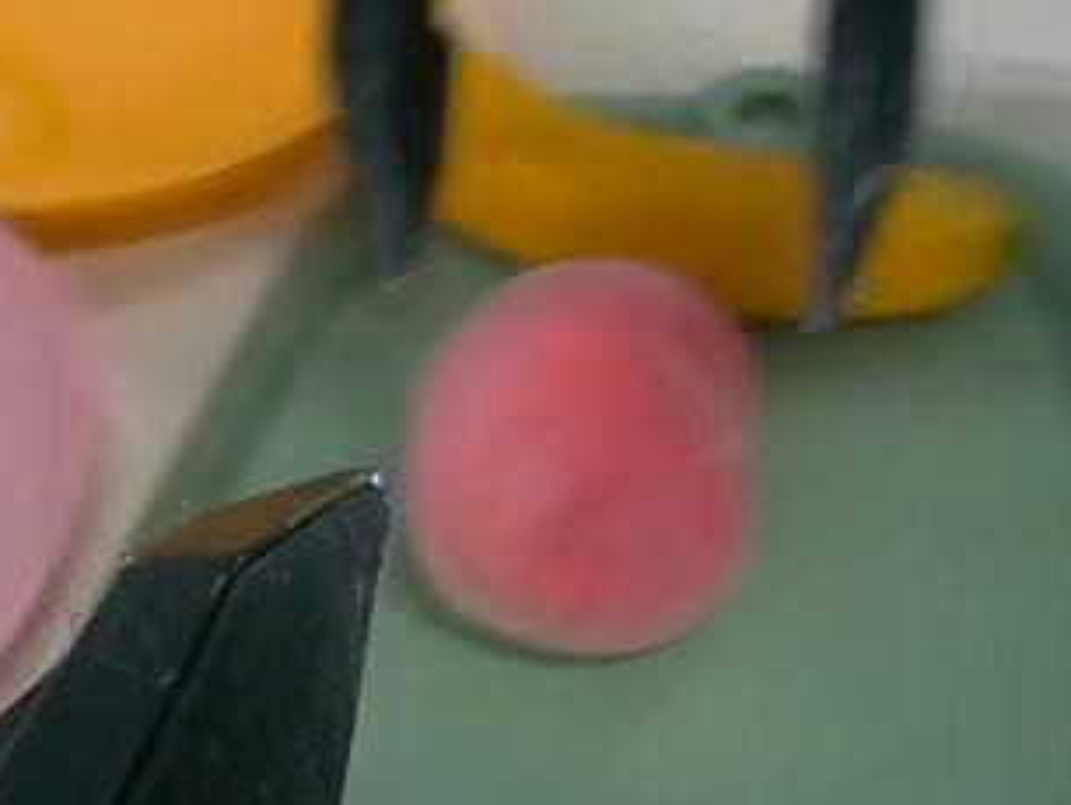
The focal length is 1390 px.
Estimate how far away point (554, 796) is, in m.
0.236
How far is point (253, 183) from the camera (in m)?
0.331
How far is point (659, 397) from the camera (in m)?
0.230
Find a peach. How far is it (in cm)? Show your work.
Pixel: (575, 467)
Edge pixels: (567, 652), (593, 261)
Span in the image = √((593 - 567)² + (652 - 261)²) = 392 px
Actual span ≈ 6.7 cm
Distance = focal length × actual span / span in the image = 1390 × 6.7 / 392 = 23.8 cm
